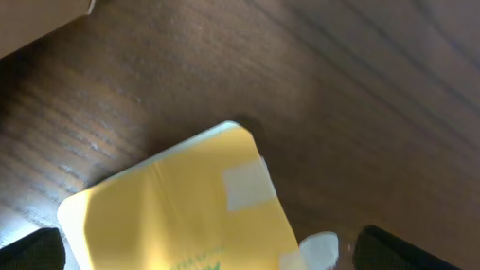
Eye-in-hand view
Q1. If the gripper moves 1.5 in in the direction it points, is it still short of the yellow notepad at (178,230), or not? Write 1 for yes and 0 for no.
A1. 0

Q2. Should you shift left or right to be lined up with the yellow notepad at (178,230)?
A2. left

